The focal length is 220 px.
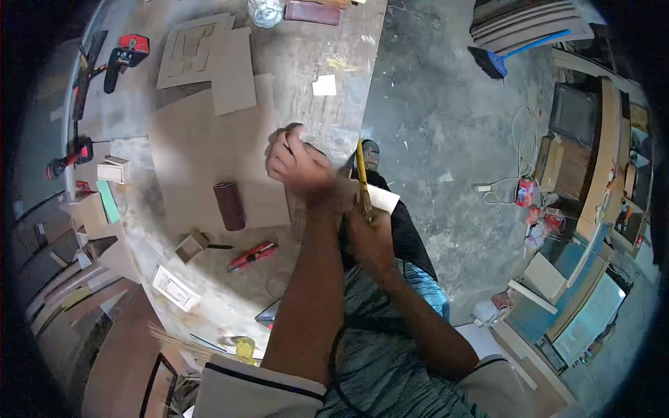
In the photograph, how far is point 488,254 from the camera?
162.3 cm

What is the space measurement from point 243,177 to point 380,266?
1.020 ft

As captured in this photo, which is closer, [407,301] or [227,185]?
[407,301]

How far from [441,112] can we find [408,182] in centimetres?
50.9

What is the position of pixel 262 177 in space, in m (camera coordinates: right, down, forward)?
(-0.154, -0.077, 0.403)

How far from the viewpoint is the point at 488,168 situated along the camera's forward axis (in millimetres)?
1279

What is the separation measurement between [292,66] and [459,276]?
2000mm

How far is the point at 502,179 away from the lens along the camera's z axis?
132.7 cm

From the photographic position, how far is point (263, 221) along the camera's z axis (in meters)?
0.45

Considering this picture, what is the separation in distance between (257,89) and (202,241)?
14.22 inches

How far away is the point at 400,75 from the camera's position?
1008 mm

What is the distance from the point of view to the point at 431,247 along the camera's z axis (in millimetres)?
1532

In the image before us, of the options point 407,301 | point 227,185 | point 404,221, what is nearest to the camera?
point 407,301

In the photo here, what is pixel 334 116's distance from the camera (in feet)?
1.21

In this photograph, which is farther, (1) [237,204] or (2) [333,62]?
(1) [237,204]

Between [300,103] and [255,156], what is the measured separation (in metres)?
0.14

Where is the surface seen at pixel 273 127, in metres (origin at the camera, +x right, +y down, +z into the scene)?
(-0.125, -0.167, 0.365)

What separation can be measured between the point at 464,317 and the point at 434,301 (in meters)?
2.04

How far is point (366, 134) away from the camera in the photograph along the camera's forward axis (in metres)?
1.14

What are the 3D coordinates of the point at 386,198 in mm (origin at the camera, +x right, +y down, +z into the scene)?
(101, -37, 453)

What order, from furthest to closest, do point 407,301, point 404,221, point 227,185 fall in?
1. point 404,221
2. point 227,185
3. point 407,301

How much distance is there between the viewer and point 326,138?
15.29 inches
